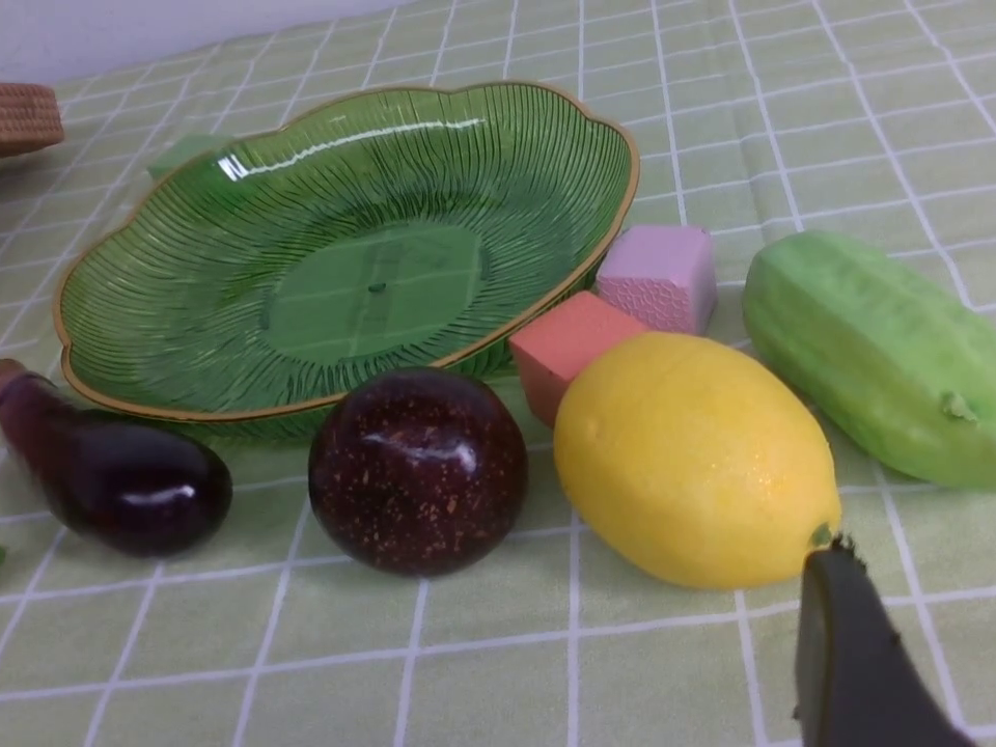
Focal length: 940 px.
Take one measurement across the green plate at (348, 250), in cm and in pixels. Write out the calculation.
Physical span ≈ 24.4 cm
Edge pixels: (62, 358), (638, 159)
Span in the image = √((638 − 62)² + (358 − 159)²) = 609 px
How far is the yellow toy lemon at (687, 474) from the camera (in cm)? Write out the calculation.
Physical span ≈ 6.8 cm
Edge pixels: (619, 553), (775, 376)
Span in the image = √((775 − 619)² + (553 − 376)²) = 236 px
Depth = focal length × physical span / span in the image = 940 × 6.8 / 236 = 27.1 cm
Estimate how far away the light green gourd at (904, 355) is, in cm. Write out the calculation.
Physical span ≈ 5.4 cm
Edge pixels: (850, 436), (947, 293)
Span in the image = √((947 − 850)² + (436 − 293)²) = 173 px
Depth = focal length × physical span / span in the image = 940 × 5.4 / 173 = 29.3 cm
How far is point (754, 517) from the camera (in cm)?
25.1
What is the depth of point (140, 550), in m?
0.314
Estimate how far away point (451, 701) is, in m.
0.270
